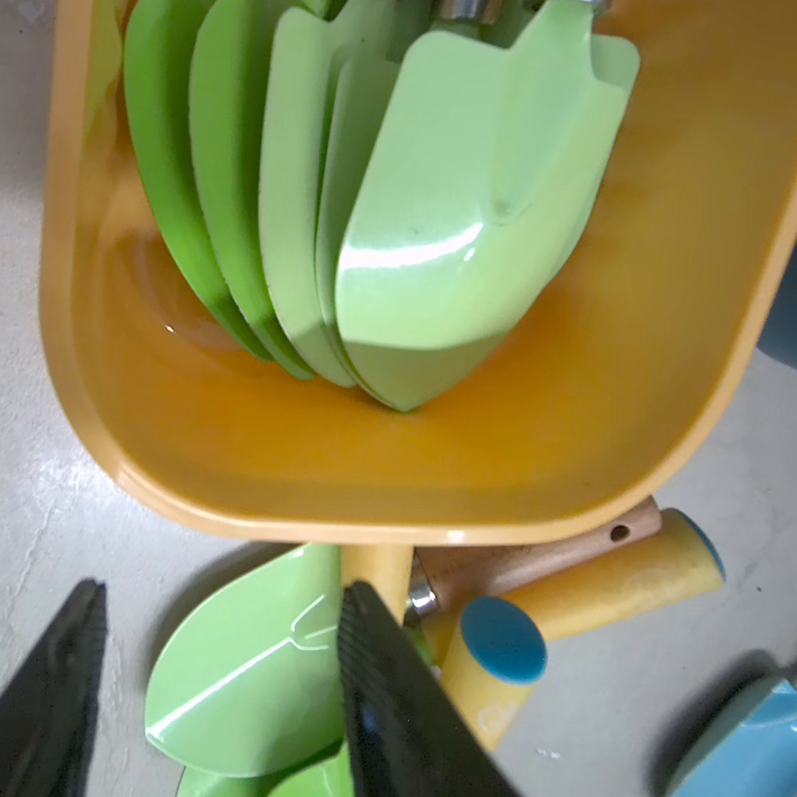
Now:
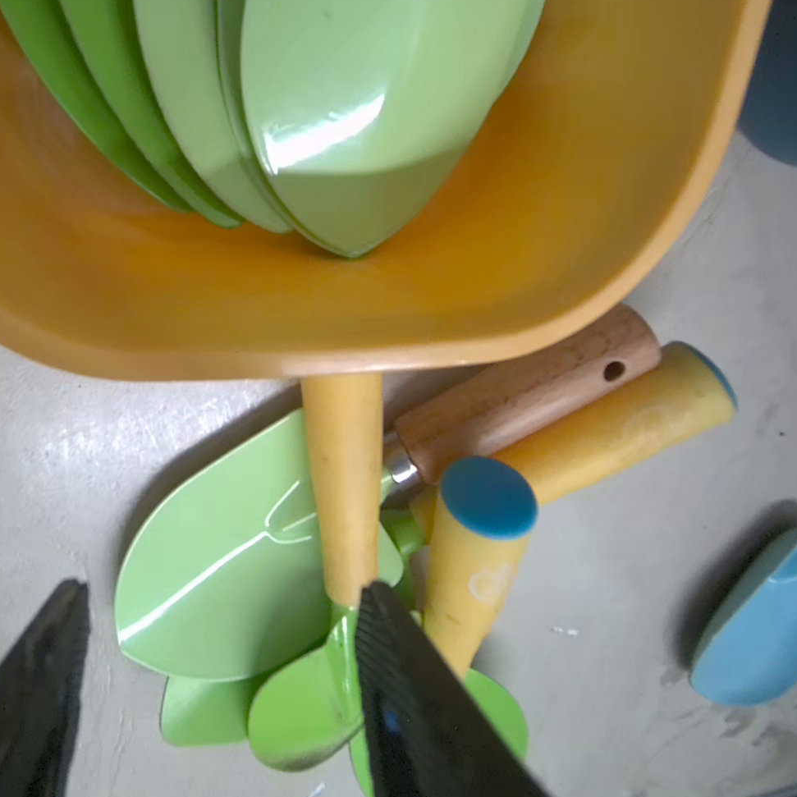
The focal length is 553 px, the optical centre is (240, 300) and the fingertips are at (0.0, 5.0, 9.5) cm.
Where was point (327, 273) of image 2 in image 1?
[380, 423]
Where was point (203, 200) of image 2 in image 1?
[285, 355]
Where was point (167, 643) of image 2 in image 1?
[190, 736]
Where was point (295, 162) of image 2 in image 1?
[367, 336]
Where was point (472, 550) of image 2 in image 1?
[484, 687]
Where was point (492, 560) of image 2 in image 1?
[502, 699]
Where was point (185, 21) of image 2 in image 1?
[293, 215]
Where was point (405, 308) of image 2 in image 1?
[452, 477]
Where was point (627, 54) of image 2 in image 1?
[654, 288]
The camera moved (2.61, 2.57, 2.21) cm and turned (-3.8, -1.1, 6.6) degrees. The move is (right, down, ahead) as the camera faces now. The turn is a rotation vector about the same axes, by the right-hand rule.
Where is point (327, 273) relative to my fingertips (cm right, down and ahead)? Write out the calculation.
Same point in image 1: (380, 423)
Lens distortion: small, but non-square pixels can throw off triangulation
Depth ≈ 14.2 cm
Right of the camera = (x - centre x) · depth / focal length = (327 - 240) · 14.2 / 553 = 2.2 cm
Down from the camera = (y - centre y) · depth / focal length = (273 - 300) · 14.2 / 553 = -0.7 cm
Offset = (right, down, depth) - fingertips = (2.2, -0.7, 14.2) - (0.0, 5.0, 9.5) = (2.2, -5.7, 4.7) cm
Between the fingers? no
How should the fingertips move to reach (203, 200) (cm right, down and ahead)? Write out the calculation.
Same point in image 1: (285, 355)
Lens distortion: small, but non-square pixels can throw off triangulation
Depth ≈ 13.4 cm
Right of the camera = (x - centre x) · depth / focal length = (203 - 240) · 13.4 / 553 = -0.9 cm
Down from the camera = (y - centre y) · depth / focal length = (200 - 300) · 13.4 / 553 = -2.4 cm
Offset = (right, down, depth) - fingertips = (-0.9, -2.4, 13.4) - (0.0, 5.0, 9.5) = (-0.9, -7.4, 3.9) cm
Between the fingers? no
